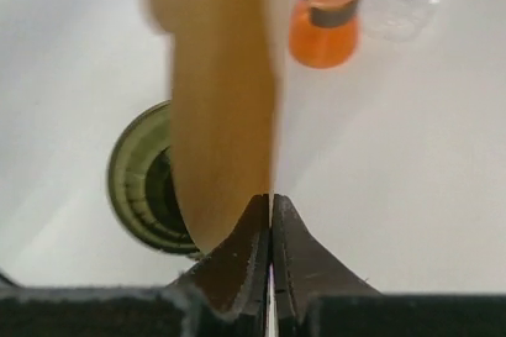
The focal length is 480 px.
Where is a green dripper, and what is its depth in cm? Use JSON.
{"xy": [143, 179], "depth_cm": 33.6}
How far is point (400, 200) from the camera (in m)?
0.51
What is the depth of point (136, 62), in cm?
56.9
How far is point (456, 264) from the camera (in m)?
0.49
